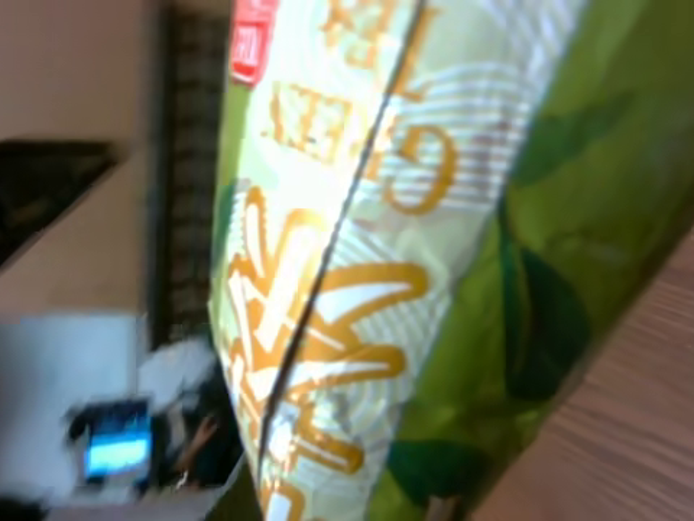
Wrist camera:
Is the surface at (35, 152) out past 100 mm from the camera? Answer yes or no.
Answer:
Yes.
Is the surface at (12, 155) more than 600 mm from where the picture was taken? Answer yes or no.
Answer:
No.
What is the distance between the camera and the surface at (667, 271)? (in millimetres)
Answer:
290
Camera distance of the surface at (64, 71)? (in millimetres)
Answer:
650
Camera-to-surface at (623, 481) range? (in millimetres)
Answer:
312
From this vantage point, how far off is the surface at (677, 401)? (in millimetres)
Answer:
284
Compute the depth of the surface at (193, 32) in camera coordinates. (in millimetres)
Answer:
413
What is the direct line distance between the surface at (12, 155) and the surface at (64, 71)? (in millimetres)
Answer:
525
